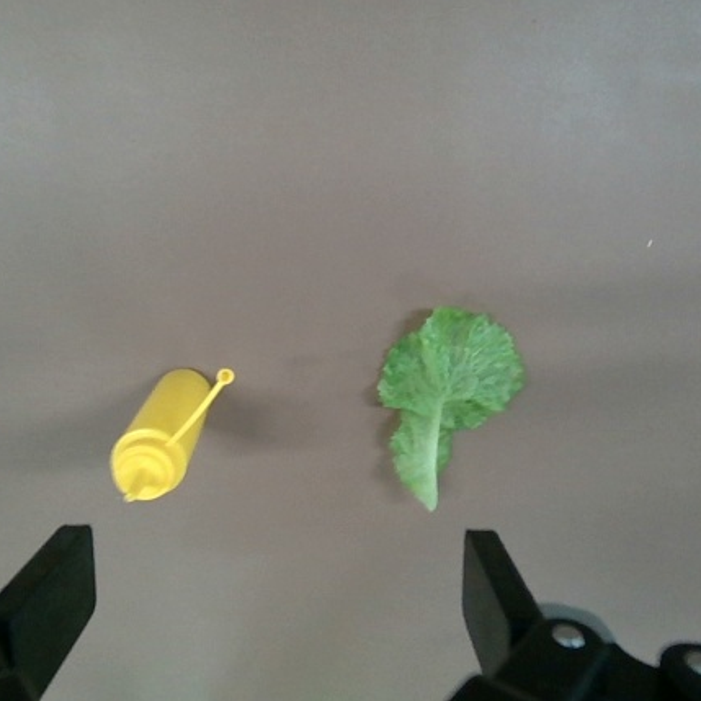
**If the green lettuce leaf slid a bit leftward in the camera's view, would the room between it and the gripper become smaller or larger?**
smaller

**Suppose the yellow squeeze bottle @ [152, 451] gets bumped leftward in the photo. Does that move it toward the centre?**
no

**Put a dot at the midpoint of the green lettuce leaf and the yellow squeeze bottle @ [152, 451]: is the yellow squeeze bottle @ [152, 451] to the dot's right or left?**
left

